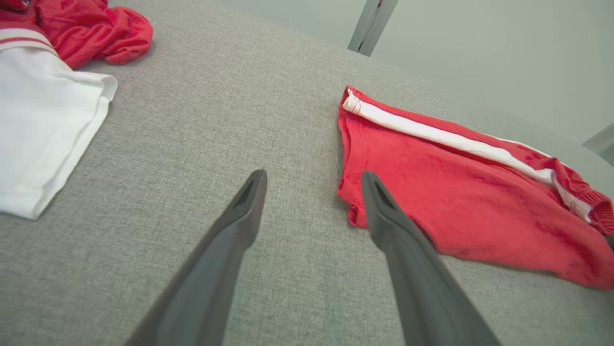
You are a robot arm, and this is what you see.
Input: Can you tell me whether the garment at pixel (455, 211) or the point at (285, 65) is closer to the camera?
Output: The garment at pixel (455, 211)
Input: Report the point-to-point distance between the garment at pixel (455, 211) and the point at (92, 294).
Output: 24.1 cm
Input: dist the point at (285, 65) to the point at (58, 239)?
Output: 24.4 cm
Input: Check if the point at (375, 330) is closer to camera than the point at (92, 294). Reply YES or NO.
Output: NO
Input: What's farther from the viewpoint: the point at (199, 260) or the point at (342, 61)?
Output: The point at (342, 61)
Input: What is the true 3D distance from the point at (342, 61) to the point at (375, 330)?
Output: 30.5 cm
